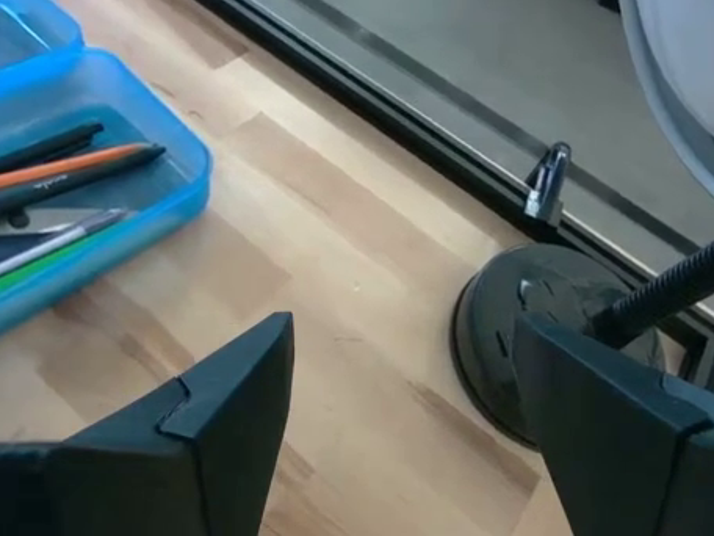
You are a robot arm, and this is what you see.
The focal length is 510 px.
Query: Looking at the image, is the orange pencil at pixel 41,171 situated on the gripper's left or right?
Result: Left.
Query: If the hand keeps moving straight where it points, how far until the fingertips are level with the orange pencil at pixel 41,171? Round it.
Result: 8 inches.
